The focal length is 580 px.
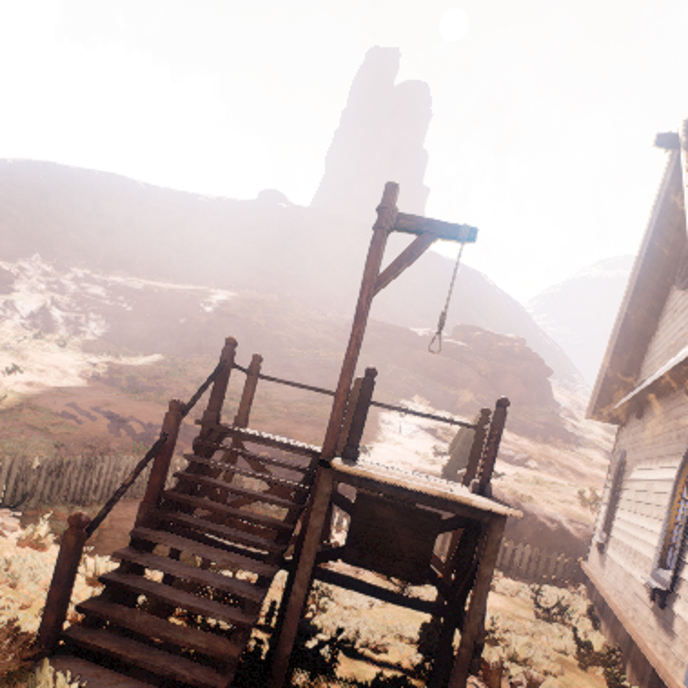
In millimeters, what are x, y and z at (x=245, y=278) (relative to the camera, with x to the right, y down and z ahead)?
(-11065, -6895, 65755)

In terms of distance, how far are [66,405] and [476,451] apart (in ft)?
67.1

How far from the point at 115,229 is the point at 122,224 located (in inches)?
48.7

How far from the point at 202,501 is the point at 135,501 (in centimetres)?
776

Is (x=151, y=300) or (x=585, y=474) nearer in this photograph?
(x=585, y=474)

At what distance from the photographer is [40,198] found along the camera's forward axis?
62.7m

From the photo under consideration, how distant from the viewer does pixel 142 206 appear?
6931 centimetres

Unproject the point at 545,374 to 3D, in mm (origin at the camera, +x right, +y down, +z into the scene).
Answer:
(17054, 2929, 50419)

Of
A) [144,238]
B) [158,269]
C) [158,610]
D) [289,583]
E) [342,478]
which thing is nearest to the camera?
[342,478]

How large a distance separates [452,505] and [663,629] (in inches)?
174

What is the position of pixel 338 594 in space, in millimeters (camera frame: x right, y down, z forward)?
(-99, 4213, 9260)

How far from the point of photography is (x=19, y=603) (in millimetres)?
5825

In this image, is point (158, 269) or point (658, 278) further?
point (158, 269)

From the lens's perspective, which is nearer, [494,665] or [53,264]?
[494,665]

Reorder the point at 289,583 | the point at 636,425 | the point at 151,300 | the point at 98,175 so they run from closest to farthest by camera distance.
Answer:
the point at 289,583
the point at 636,425
the point at 151,300
the point at 98,175

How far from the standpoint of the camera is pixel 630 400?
42.1 ft

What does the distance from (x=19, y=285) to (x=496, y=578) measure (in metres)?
45.7

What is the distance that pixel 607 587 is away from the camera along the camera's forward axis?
38.4ft

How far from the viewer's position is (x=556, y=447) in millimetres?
35973

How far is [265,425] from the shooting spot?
26.4 meters

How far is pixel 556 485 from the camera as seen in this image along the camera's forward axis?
25796mm

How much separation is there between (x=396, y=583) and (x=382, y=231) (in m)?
6.94

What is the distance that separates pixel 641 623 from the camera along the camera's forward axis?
27.9 feet
